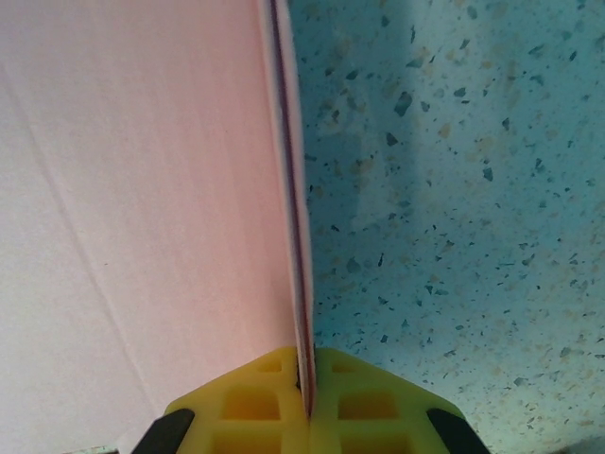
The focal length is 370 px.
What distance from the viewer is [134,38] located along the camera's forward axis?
0.214 ft

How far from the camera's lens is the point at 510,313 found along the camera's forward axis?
0.109 m

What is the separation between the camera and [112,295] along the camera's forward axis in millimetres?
88

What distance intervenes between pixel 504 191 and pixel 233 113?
0.067 m

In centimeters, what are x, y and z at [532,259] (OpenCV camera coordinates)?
(6.3, 0.8, 10.1)

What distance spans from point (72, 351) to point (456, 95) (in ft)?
0.361

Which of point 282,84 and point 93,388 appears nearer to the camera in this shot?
point 282,84

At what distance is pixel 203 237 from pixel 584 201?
0.096 m

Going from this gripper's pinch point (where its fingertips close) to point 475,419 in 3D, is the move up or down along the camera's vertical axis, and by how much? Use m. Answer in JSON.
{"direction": "down", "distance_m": 0.032}

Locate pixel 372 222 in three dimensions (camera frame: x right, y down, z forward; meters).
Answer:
(0.017, -0.002, 0.090)

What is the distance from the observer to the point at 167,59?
0.067m

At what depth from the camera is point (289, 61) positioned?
0.071 meters

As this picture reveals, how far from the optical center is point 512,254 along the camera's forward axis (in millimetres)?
99

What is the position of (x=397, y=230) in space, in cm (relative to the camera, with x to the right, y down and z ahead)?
(2.3, 0.0, 9.1)

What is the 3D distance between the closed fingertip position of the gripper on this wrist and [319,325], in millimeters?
12

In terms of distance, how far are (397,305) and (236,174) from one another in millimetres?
56

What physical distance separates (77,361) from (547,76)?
0.131m

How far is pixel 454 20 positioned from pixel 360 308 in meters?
0.070

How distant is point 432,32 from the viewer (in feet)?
0.238

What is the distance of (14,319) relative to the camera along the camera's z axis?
8.7 cm

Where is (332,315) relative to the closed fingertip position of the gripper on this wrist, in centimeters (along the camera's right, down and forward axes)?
(0.6, -1.2, 0.8)

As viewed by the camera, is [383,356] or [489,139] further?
[383,356]

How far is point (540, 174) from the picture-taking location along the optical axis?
90 millimetres

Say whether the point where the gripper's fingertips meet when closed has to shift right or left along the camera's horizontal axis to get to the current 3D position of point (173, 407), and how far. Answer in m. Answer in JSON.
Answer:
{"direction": "left", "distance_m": 0.024}
